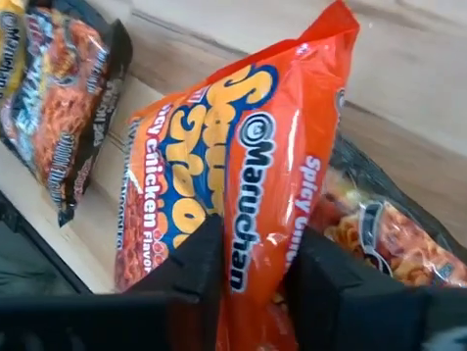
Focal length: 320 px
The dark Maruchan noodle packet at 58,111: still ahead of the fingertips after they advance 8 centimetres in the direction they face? Yes.
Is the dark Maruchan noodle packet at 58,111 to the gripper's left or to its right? Left.
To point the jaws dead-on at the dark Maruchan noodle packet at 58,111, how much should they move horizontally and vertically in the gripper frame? Left by 11.4 centimetres, up by 2.4 centimetres.
